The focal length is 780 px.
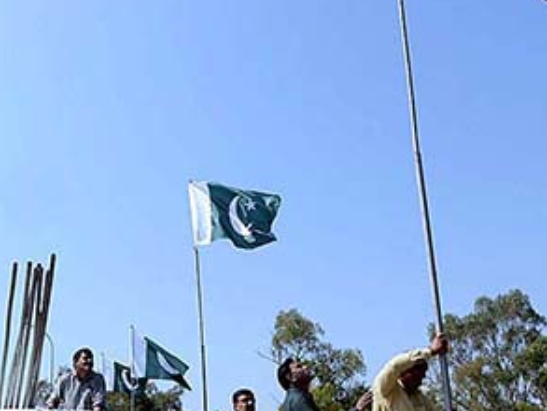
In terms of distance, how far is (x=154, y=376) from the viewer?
1926 centimetres

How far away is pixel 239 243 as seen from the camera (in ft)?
43.8

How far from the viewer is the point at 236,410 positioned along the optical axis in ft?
22.8

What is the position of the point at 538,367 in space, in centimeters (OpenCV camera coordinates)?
(1243, 763, 3730)

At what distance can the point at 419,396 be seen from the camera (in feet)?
18.8

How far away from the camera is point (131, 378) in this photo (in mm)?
21425

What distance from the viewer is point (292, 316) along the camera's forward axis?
1437 inches

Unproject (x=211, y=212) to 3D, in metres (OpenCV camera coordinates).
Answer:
(-1.09, 0.13, 13.58)

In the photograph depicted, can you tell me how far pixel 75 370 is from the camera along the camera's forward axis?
29.1 ft

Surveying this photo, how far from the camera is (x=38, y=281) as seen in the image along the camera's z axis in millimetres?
13277

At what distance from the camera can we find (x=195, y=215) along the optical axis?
14452mm

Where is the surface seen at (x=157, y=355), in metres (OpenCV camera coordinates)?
(-2.92, 3.79, 19.50)
